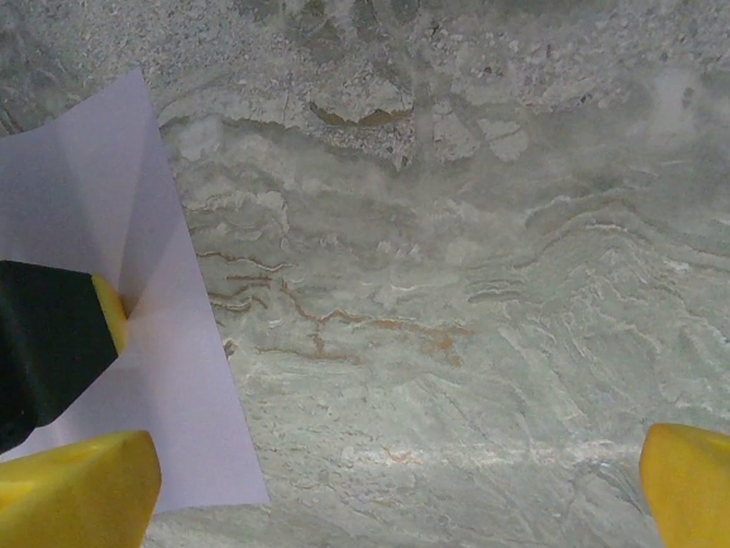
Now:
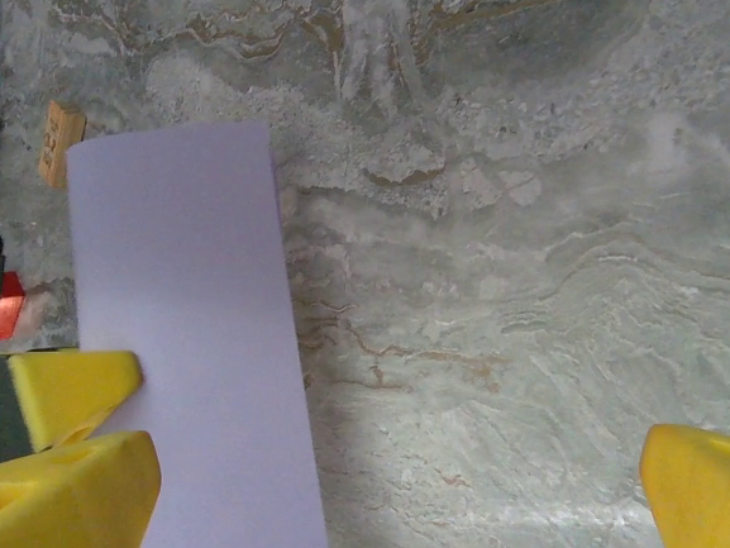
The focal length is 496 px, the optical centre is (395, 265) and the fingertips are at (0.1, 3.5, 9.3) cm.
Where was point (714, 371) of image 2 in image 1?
[694, 349]
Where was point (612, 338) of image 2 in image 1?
[592, 312]
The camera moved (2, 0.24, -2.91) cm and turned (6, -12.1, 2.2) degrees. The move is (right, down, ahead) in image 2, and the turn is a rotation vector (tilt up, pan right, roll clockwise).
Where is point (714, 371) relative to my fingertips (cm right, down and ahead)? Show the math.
Same point in image 1: (694, 349)
Lens distortion: small
With the camera's turn undone = (694, 349) rotated by (-6, 12.1, -2.2) degrees = (876, 408)
Disparity in x = 876 - 714 = 162 px
Pixels from centre = 876 - 395 = 481 px
Depth = (focal length * move right - pixels from centre * move ahead) / disparity = (496 * 2 - 481 * (-2.91)) / 162 = (992 - (-1399.71)) / 162 = 2391.71 / 162 = 14.8 cm
Right of the camera = (x - centre x) * depth / focal length = (714 - 395) * 14.8 / 496 = 9.5 cm
Down from the camera = (y - centre y) * depth / focal length = (371 - 265) * 14.8 / 496 = 3.2 cm
Offset = (right, down, depth) - fingertips = (9.5, 3.2, 14.8) - (0.1, 3.5, 9.3) = (9.4, -0.3, 5.5) cm
Between the fingers? no
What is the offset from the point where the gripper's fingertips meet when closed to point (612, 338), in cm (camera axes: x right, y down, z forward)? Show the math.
Same point in image 1: (592, 312)
Lens distortion: small
With the camera's turn undone = (592, 312) rotated by (-6, 12.1, -2.2) degrees = (734, 363)
Disparity in x = 734 - 612 = 122 px
Pixels from centre = 734 - 395 = 339 px
Depth = (focal length * move right - pixels from centre * move ahead) / disparity = (496 * 2 - 339 * (-2.91)) / 122 = (992 - (-986.49)) / 122 = 1978.49 / 122 = 16.2 cm
Right of the camera = (x - centre x) * depth / focal length = (612 - 395) * 16.2 / 496 = 7.1 cm
Down from the camera = (y - centre y) * depth / focal length = (338 - 265) * 16.2 / 496 = 2.4 cm
Offset = (right, down, depth) - fingertips = (7.1, 2.4, 16.2) - (0.1, 3.5, 9.3) = (7.0, -1.1, 6.9) cm
Between the fingers? no
